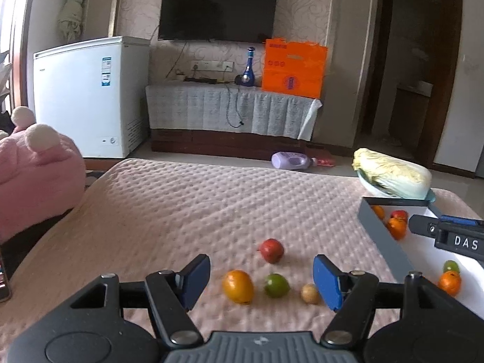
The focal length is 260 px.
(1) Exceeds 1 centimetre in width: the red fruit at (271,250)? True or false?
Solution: True
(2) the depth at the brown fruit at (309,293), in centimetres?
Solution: 27.7
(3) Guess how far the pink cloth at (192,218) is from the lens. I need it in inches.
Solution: 15.9
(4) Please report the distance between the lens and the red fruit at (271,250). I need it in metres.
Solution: 0.329
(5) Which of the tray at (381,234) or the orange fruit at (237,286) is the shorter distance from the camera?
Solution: orange fruit
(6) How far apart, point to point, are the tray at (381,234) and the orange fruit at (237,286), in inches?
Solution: 9.5
